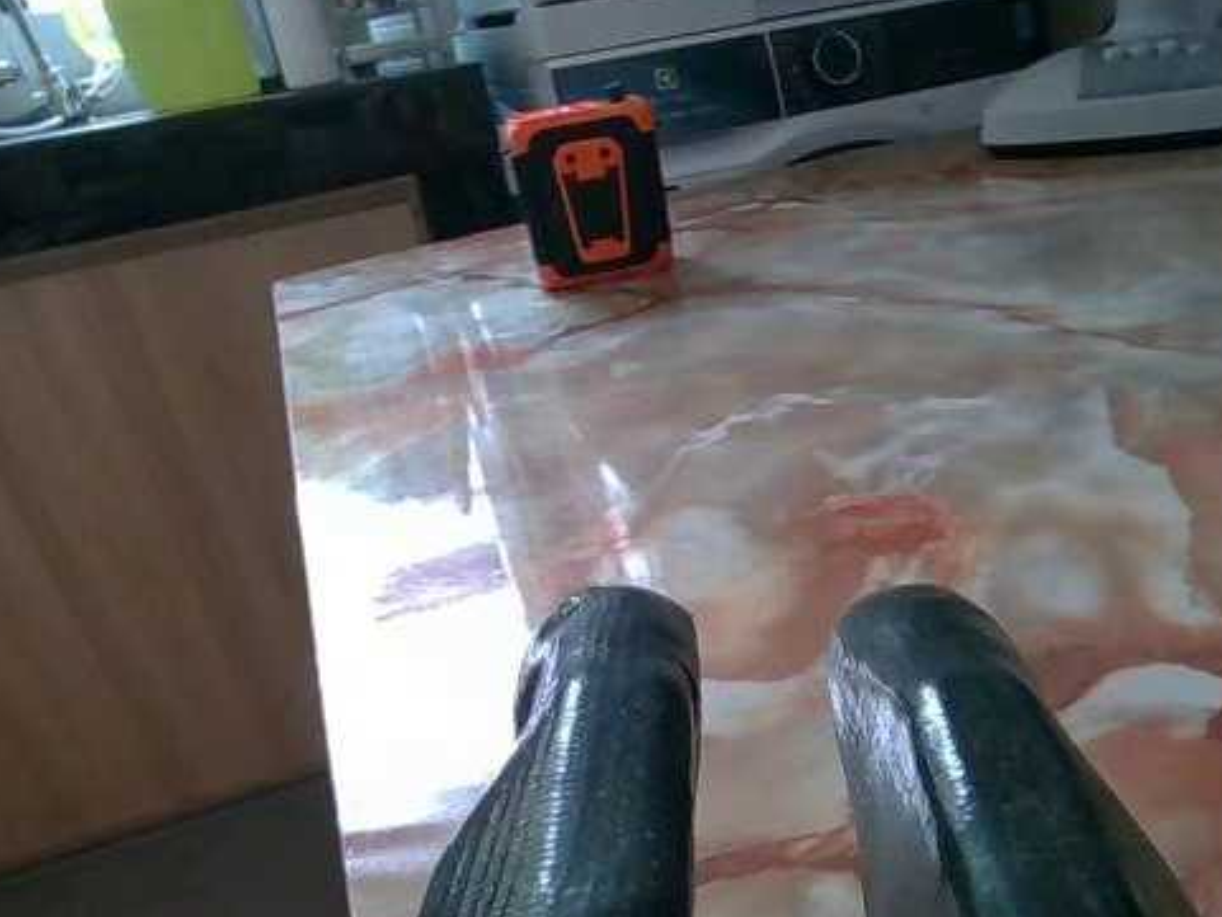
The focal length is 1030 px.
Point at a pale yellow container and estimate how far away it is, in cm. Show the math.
Location: (174, 16)
Endpoints: (120, 45), (241, 14)
Size in the image = sqrt((241 - 120)**2 + (45 - 14)**2) = 125 px
Real size ~ 11.5 cm
Depth = focal length * real size / size in the image = 1030 * 11.5 / 125 = 94.8 cm
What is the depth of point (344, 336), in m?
0.570
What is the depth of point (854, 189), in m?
0.730
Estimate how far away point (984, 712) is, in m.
0.077
